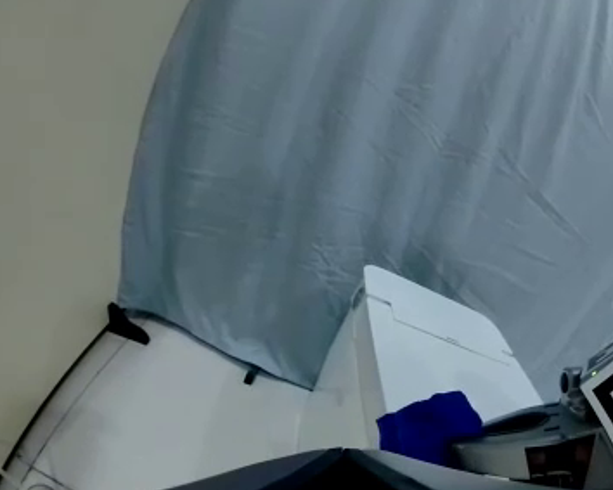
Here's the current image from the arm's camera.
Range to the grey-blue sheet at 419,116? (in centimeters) 56.2 centimeters.
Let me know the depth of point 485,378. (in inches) 13.6 inches.
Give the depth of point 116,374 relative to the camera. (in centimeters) 59.7 centimeters.
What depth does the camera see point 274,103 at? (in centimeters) 60.5 centimeters.
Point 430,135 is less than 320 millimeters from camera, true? No.
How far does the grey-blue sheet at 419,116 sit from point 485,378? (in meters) 0.574 meters.
